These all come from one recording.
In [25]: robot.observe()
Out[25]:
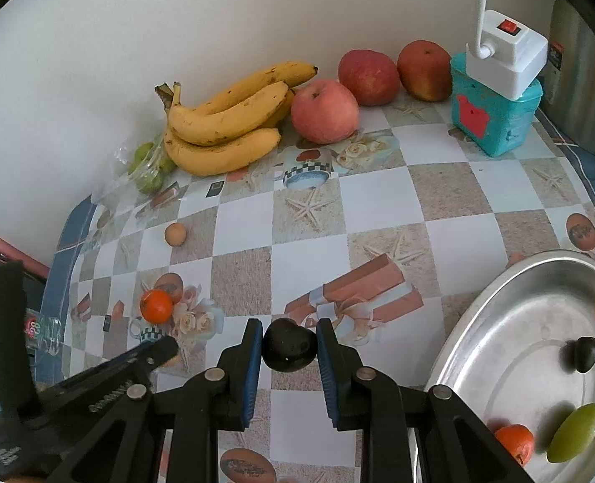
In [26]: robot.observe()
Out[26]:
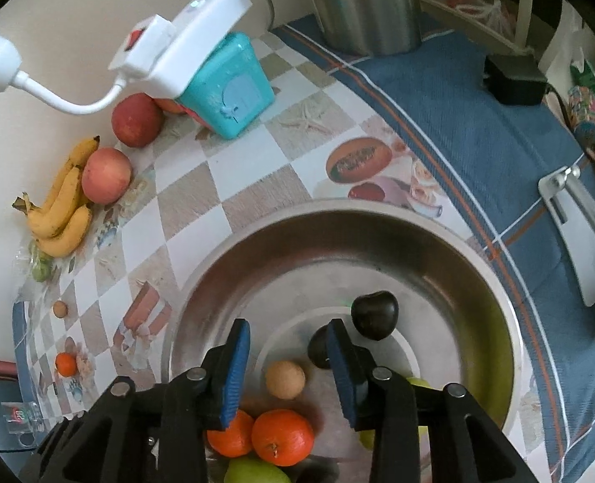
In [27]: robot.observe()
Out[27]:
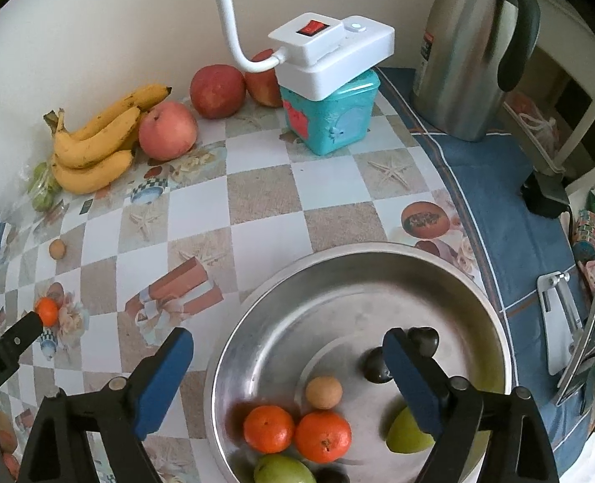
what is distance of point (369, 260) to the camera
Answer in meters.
Roughly 0.183 m.
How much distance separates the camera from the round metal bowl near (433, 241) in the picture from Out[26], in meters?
Looks like 0.128 m.
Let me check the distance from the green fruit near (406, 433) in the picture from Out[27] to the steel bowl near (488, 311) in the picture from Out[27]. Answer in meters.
Straight line: 0.109 m.
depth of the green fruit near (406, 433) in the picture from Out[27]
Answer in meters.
It's roughly 0.127 m from the lens.
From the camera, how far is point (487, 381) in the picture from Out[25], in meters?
Point (487, 381) in the picture from Out[25] sits about 0.122 m away.
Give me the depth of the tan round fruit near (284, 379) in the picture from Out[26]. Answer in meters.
Maybe 0.139 m.
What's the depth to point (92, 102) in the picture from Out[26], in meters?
Around 0.251 m.
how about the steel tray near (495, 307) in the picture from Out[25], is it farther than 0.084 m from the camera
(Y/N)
Y
